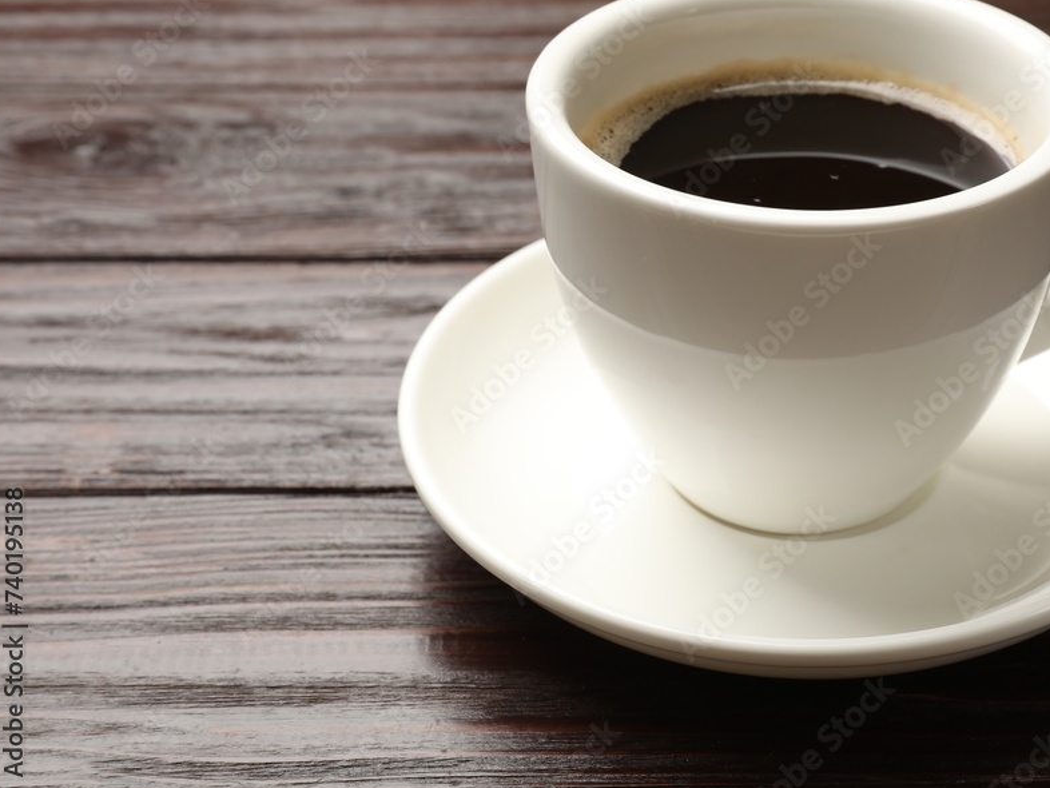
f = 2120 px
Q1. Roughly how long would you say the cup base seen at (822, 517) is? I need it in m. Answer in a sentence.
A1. At full length, the cup base seen at (822, 517) measures close to 0.043 m.

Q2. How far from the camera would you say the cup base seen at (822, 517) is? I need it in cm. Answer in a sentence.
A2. The cup base seen at (822, 517) is at a depth of 36.0 cm.

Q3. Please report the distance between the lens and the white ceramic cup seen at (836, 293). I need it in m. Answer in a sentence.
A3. From the lens, the white ceramic cup seen at (836, 293) is about 0.322 m away.

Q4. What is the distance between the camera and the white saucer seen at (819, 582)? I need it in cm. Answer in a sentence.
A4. The range from the camera to the white saucer seen at (819, 582) is 35.1 cm.

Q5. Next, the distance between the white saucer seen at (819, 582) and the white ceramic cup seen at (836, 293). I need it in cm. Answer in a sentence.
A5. A straight line from the white saucer seen at (819, 582) to the white ceramic cup seen at (836, 293) would be 5.5 cm long.

